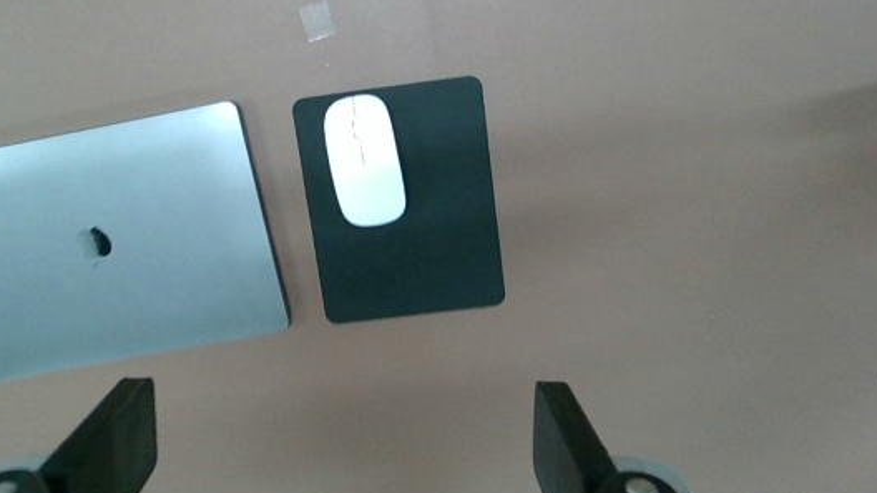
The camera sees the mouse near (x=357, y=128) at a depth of 54.4cm.
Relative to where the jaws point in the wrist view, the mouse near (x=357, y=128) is 4.9cm up.
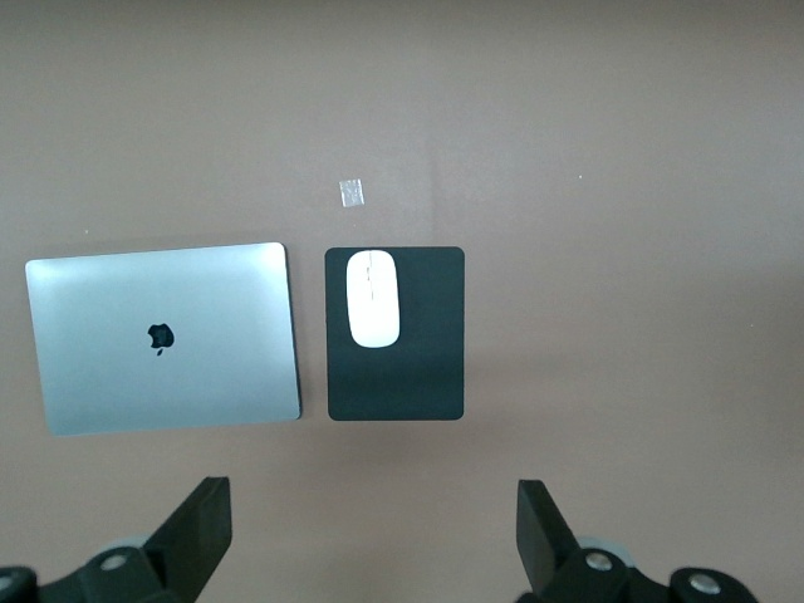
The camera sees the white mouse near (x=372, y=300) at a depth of 56.0cm.
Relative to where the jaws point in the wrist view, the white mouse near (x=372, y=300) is 3.4cm up.
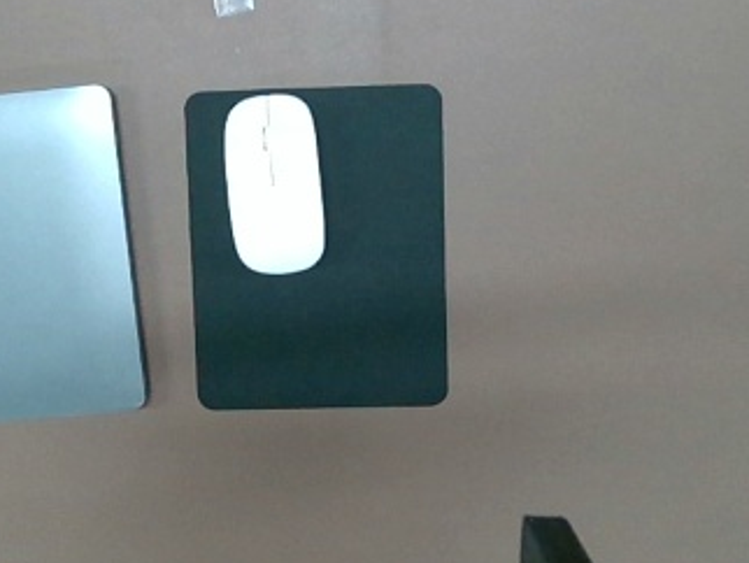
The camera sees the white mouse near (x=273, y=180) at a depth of 56.3cm.
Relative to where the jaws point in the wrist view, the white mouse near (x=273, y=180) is 3.7cm up.
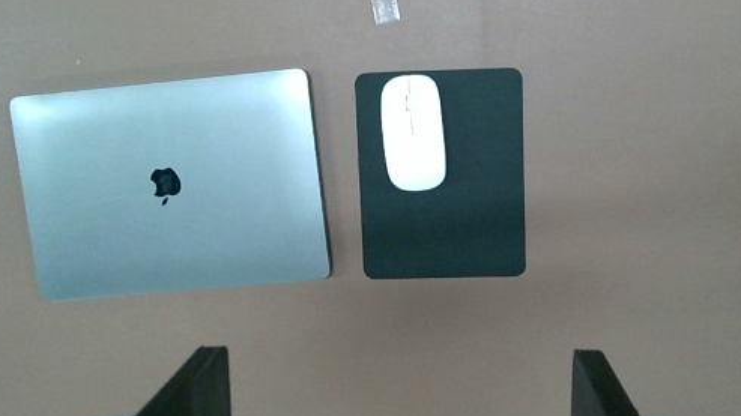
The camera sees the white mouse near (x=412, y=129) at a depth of 56.0cm.
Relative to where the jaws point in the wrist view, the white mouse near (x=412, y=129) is 4.0cm up.
